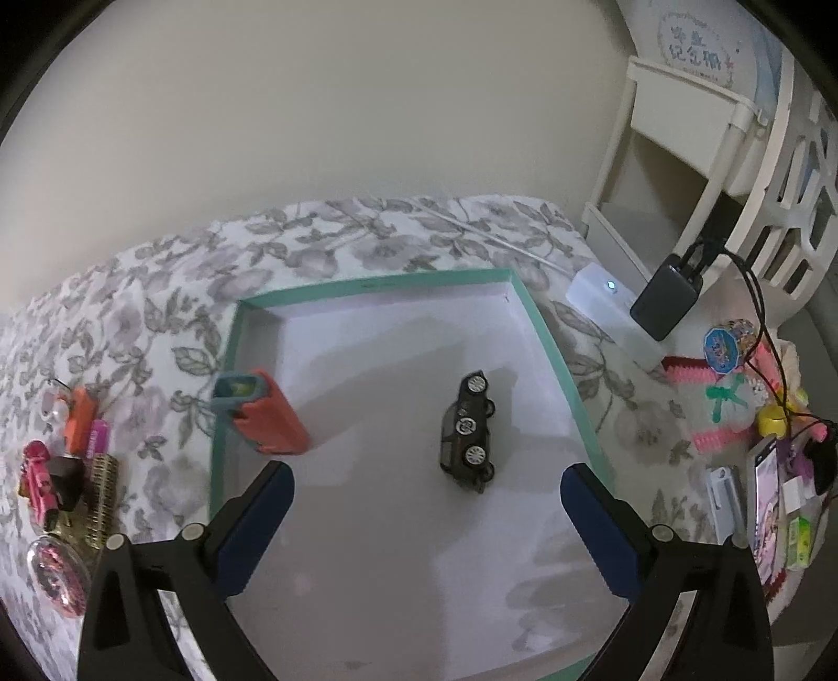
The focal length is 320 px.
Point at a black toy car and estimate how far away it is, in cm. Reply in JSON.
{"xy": [464, 448], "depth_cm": 17.1}
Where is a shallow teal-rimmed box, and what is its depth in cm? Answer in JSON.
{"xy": [455, 277], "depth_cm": 26.1}
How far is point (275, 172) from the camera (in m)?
0.34
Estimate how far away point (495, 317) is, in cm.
26.7
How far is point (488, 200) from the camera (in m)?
0.40
